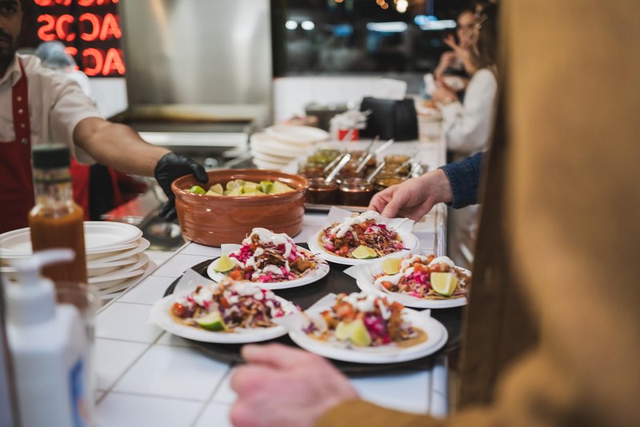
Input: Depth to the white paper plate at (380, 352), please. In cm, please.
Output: 108.8 centimetres.
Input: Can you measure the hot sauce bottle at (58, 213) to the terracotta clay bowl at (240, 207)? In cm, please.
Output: 45.4 centimetres.
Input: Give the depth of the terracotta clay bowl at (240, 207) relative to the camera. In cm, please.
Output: 148.6 centimetres.
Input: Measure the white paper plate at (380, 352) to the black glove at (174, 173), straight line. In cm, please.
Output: 72.0 centimetres.
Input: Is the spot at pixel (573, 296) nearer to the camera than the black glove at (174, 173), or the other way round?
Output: The spot at pixel (573, 296).
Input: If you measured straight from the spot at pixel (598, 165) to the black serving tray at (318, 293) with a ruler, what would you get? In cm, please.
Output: 58.2 centimetres.
